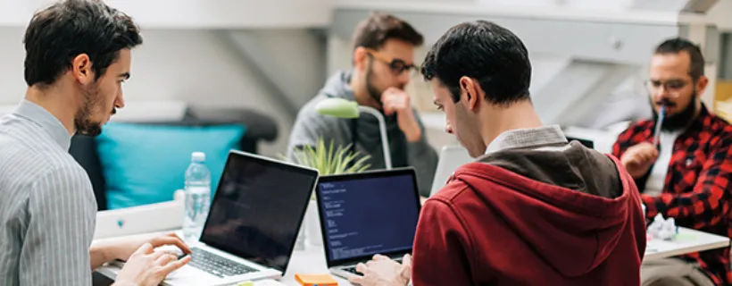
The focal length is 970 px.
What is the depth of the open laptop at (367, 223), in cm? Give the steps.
Opposite edges: (361, 172), (361, 275)
Physical size ≈ 28.4 cm
Size in pixels = 275 − 172 = 103 px
Distance from the camera = focal length × physical size / size in pixels = 970 × 28.4 / 103 = 267.5 cm
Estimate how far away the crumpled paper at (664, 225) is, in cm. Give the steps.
Opposite edges: (647, 228), (678, 228)
Physical size ≈ 9.8 cm
Size in pixels = 678 − 647 = 31 px
Distance from the camera = focal length × physical size / size in pixels = 970 × 9.8 / 31 = 306.6 cm
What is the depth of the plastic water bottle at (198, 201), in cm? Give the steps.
Opposite edges: (198, 151), (196, 240)
Physical size ≈ 27.5 cm
Size in pixels = √((198 − 196)² + (240 − 151)²) = 89 px
Distance from the camera = focal length × physical size / size in pixels = 970 × 27.5 / 89 = 299.7 cm
